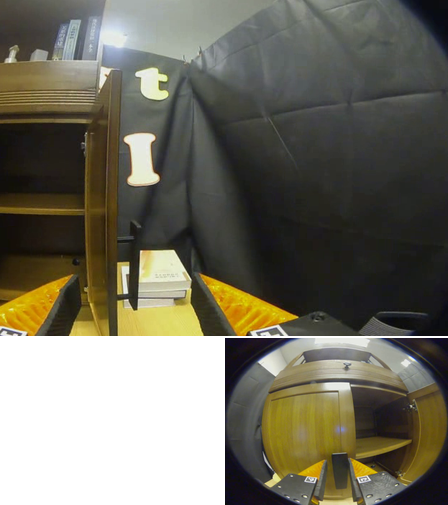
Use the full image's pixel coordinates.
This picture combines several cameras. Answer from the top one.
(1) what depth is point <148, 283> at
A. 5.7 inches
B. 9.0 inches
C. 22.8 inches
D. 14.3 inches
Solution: C. 22.8 inches
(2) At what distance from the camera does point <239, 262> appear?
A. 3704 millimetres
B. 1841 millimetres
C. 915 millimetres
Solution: C. 915 millimetres
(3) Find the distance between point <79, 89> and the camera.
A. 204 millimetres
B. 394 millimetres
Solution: B. 394 millimetres
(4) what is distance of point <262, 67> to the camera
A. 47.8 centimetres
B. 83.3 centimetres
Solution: B. 83.3 centimetres
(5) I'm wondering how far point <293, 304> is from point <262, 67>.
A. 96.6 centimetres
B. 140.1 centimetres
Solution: A. 96.6 centimetres
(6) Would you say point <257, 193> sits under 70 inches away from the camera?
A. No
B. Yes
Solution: B. Yes
